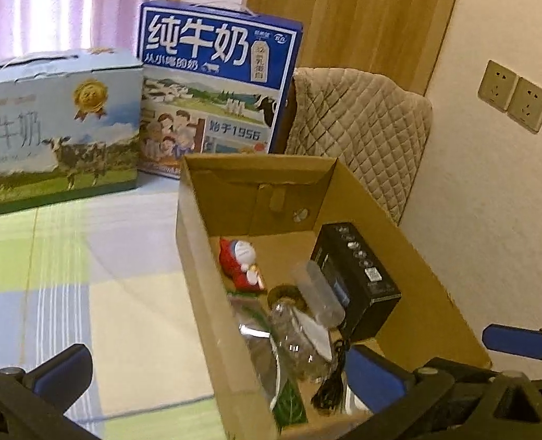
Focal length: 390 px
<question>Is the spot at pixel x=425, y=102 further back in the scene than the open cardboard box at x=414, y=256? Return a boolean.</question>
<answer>true</answer>
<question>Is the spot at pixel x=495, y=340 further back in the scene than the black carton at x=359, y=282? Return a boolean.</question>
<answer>false</answer>
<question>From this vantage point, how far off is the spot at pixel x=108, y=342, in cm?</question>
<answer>36.4</answer>
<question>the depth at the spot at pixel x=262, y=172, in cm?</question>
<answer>49.0</answer>
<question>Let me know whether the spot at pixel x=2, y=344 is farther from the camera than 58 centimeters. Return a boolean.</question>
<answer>false</answer>
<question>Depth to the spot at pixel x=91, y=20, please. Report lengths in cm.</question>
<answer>112.8</answer>
